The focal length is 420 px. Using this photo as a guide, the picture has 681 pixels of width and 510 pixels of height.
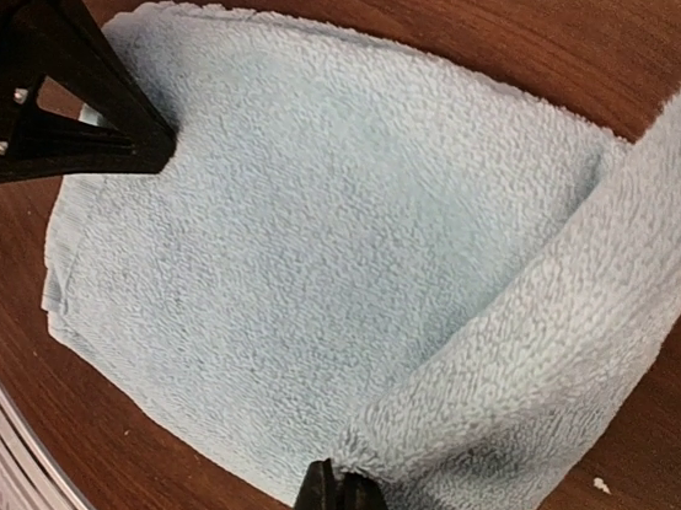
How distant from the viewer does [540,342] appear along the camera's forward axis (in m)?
0.084

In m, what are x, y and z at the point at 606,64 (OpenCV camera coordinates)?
(0.087, -0.062, 0.107)

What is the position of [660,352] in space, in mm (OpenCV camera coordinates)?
(100, 30, 101)

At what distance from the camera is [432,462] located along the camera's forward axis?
0.087 metres

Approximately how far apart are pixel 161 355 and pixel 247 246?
0.181 feet

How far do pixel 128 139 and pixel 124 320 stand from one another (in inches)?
2.76

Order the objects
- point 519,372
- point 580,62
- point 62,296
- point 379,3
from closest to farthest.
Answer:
1. point 519,372
2. point 580,62
3. point 379,3
4. point 62,296

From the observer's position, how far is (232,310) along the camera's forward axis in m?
0.132

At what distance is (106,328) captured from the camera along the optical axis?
15.3 centimetres

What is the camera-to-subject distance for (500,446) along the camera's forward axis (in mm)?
91

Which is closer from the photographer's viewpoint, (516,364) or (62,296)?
(516,364)

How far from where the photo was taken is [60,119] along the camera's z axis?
13.3cm

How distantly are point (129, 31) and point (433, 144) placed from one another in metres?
0.141

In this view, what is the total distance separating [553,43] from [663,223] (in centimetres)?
7.3

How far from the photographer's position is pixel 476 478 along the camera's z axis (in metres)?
0.091

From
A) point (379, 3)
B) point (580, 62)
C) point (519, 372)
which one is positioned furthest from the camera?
point (379, 3)

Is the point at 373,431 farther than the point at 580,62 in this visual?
No

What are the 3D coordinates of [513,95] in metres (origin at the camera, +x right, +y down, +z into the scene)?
(0.049, -0.045, 0.106)

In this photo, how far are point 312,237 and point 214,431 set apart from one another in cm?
7.7

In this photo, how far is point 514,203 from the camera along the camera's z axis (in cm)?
10.4

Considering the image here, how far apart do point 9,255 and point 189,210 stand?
0.552 ft

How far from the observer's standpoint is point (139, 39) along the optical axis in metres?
0.146

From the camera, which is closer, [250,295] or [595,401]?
[595,401]
